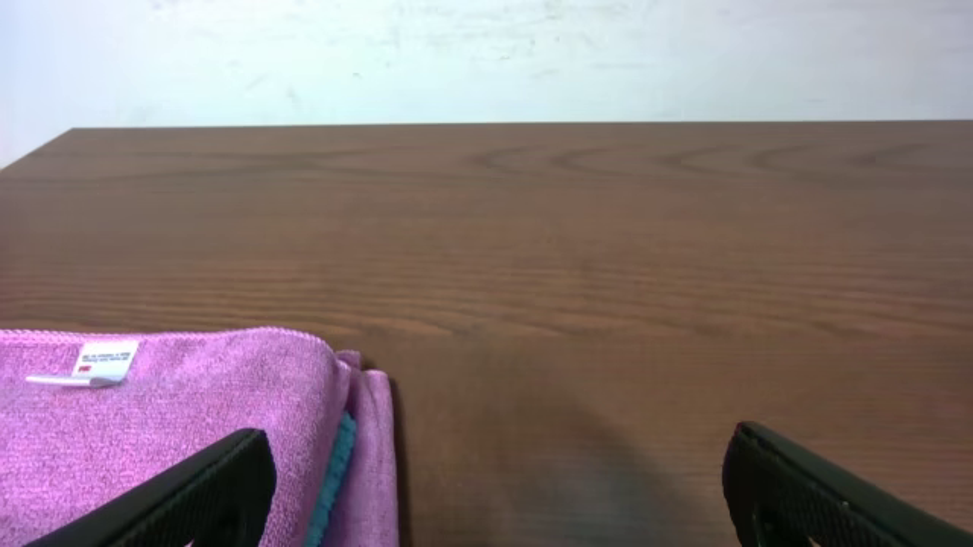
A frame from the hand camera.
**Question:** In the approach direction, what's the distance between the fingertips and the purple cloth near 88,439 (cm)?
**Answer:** approximately 6.0 centimeters

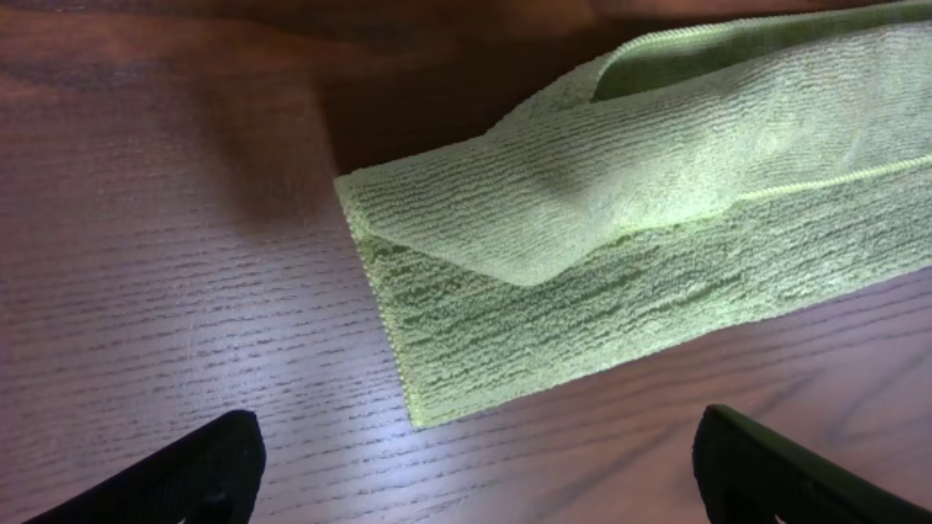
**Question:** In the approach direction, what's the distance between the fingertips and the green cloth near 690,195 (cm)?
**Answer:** approximately 9.7 centimeters

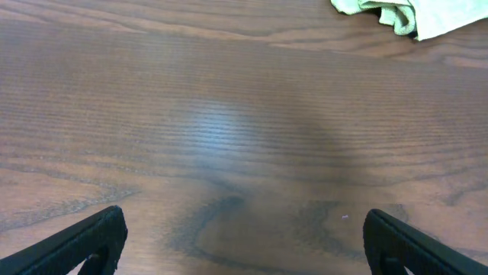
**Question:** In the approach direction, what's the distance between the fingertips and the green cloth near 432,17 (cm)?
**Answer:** approximately 27.4 centimeters

